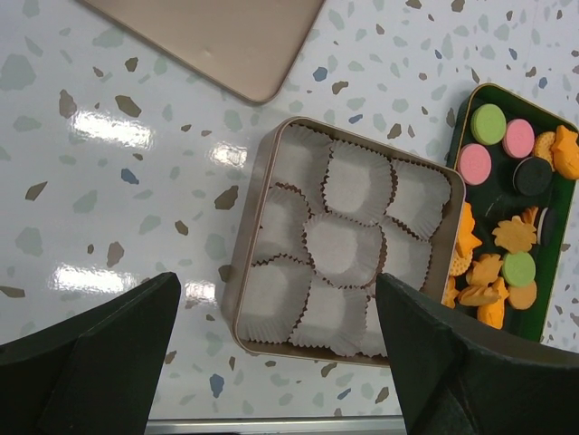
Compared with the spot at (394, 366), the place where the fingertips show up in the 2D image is higher.
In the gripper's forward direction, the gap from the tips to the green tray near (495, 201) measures 202 mm.
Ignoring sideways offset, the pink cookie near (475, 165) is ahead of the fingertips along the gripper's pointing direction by 216 mm.
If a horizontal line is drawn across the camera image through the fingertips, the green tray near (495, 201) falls above it.
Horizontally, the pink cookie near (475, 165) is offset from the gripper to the right.
